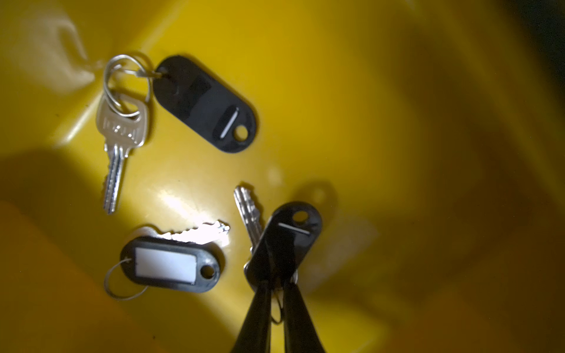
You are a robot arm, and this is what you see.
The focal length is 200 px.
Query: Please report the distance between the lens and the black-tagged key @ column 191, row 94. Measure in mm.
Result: 85 mm
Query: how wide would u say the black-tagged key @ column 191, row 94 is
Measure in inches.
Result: 0.9 in
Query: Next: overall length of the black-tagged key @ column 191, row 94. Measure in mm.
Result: 49 mm
